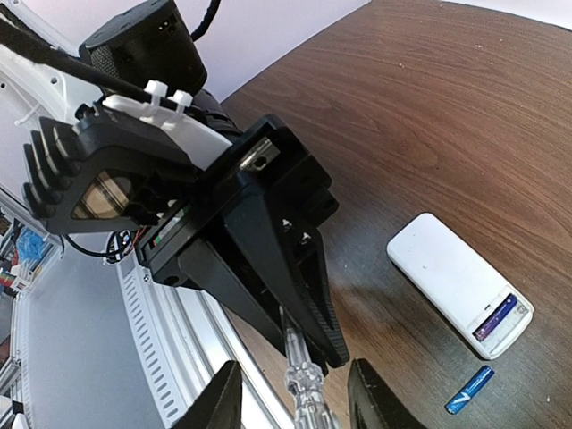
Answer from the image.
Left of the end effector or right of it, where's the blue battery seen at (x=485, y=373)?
Right

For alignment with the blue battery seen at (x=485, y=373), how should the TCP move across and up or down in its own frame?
Right 5.4 inches, down 3.3 inches

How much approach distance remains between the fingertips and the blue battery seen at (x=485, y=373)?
1.7 inches

